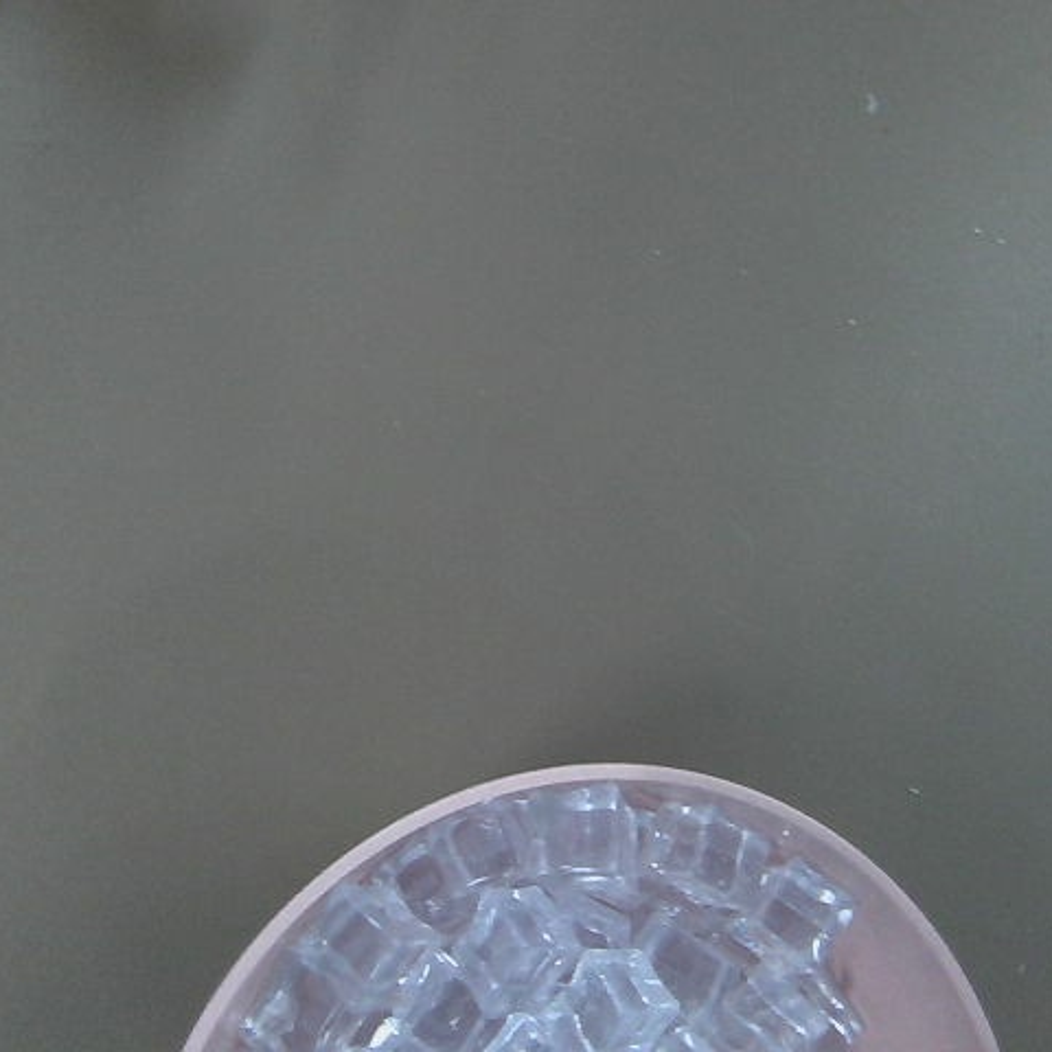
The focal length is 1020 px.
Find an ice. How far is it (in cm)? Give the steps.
Position in the image: (715, 860)
Edges: (653, 822), (760, 888)
Size in the image = sqrt((760 - 653)^2 + (888 - 822)^2) = 126 px
Physical size ≈ 3.1 cm
Depth = focal length * physical size / size in the image = 1020 * 3.1 / 126 = 25.1 cm
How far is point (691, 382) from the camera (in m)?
0.348
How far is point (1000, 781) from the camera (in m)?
0.348
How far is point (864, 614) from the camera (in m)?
0.347
